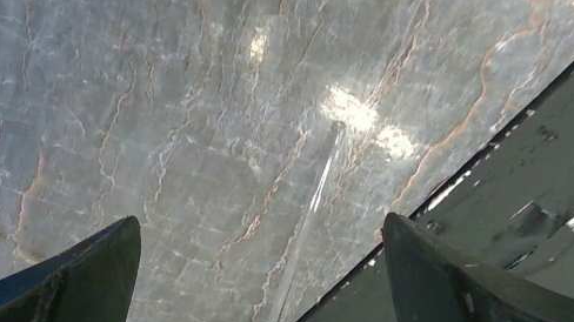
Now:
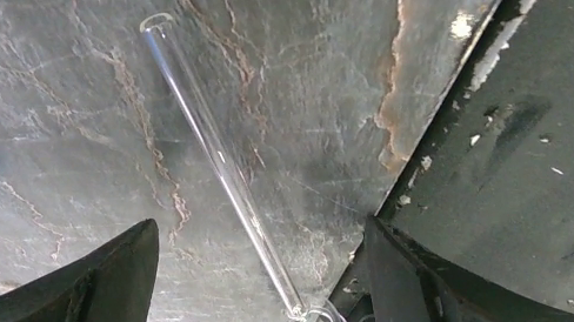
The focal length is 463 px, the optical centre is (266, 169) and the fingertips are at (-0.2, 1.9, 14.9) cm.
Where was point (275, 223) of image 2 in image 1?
[295, 258]
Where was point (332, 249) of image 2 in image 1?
[310, 290]
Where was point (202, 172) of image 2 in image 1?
[287, 207]
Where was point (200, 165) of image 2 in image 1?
[290, 202]
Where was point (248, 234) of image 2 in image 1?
[275, 262]
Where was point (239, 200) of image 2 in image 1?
[296, 235]
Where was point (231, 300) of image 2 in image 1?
out of view
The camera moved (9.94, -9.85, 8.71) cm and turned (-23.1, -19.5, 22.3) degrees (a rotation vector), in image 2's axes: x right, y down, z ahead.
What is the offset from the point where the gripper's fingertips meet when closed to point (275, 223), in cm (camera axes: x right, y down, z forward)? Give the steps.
In image 1: (295, 258)
Lens distortion: small
Without the rotation = (295, 258) rotated by (23.1, 19.5, -22.3) degrees = (460, 18)
Shift in y = 18 − 223 = -205 px
Pixels from centre = 18 − 169 = -151 px
Depth = (focal length × move down − pixels from centre × move ahead) ÷ shift = (463 × (-9.85) − (-151) × 8.71) ÷ (-205) = (-4560.55 − (-1315.21)) ÷ (-205) = -3245.34 ÷ (-205) = 15.8 cm
Right of the camera = (x − centre x) × depth ÷ focal length = (275 − 266) × 15.8 ÷ 463 = 0.3 cm
Down from the camera = (y − centre y) × depth ÷ focal length = (223 − 169) × 15.8 ÷ 463 = 1.8 cm
From the fingertips = (right, down, depth) − fingertips = (0.3, 1.8, 15.8) − (-0.2, 1.9, 14.9) = (0.5, -0.1, 0.9) cm
Between the fingers? maybe
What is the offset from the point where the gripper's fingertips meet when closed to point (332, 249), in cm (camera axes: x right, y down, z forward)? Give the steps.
In image 1: (310, 290)
Lens distortion: small
Without the rotation = (310, 290) rotated by (23.1, 19.5, -22.3) degrees = (488, 44)
Shift in y = 44 − 249 = -205 px
Pixels from centre = 44 − 169 = -125 px
Depth = (focal length × move down − pixels from centre × move ahead) ÷ shift = (463 × (-9.85) − (-125) × 8.71) ÷ (-205) = (-4560.55 − (-1088.75)) ÷ (-205) = -3471.8 ÷ (-205) = 16.9 cm
Right of the camera = (x − centre x) × depth ÷ focal length = (332 − 266) × 16.9 ÷ 463 = 2.4 cm
Down from the camera = (y − centre y) × depth ÷ focal length = (249 − 169) × 16.9 ÷ 463 = 2.9 cm
From the fingertips = (right, down, depth) − fingertips = (2.4, 2.9, 16.9) − (-0.2, 1.9, 14.9) = (2.6, 1.0, 2.0) cm
Between the fingers? no
